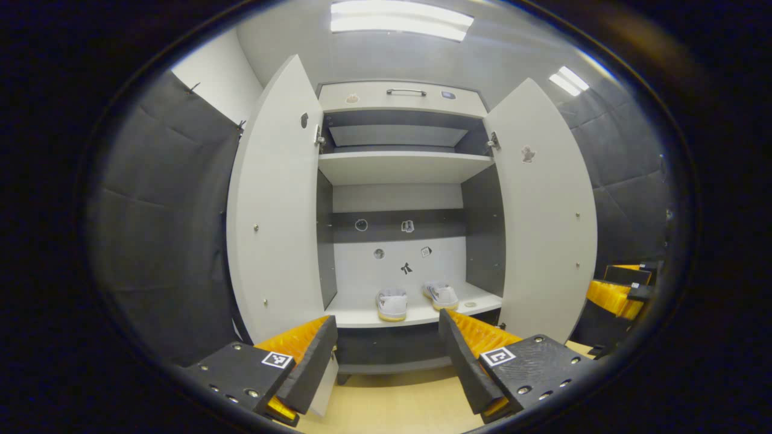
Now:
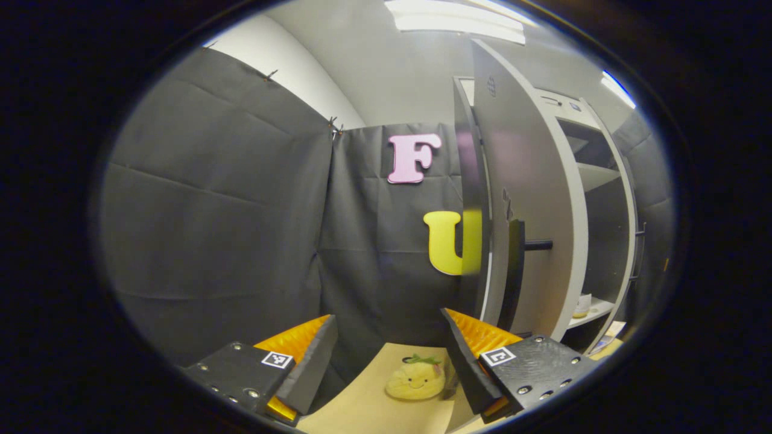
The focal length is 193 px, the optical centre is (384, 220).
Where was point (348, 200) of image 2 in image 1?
hidden
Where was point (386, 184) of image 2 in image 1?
hidden
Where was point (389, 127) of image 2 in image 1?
hidden
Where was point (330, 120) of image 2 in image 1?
[239, 124]
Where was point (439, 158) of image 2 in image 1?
hidden
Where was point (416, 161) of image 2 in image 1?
hidden
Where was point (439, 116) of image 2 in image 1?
hidden
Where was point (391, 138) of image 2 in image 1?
hidden
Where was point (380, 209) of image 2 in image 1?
hidden
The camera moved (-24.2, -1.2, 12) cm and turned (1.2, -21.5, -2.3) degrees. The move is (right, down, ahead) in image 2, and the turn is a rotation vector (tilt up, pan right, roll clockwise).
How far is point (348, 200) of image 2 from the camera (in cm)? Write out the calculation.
In image 1: hidden, so can't triangulate
Depth by eye ≈ 106.5 cm
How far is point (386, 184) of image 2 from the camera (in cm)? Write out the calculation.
In image 1: hidden, so can't triangulate
Depth by eye ≈ 104.9 cm
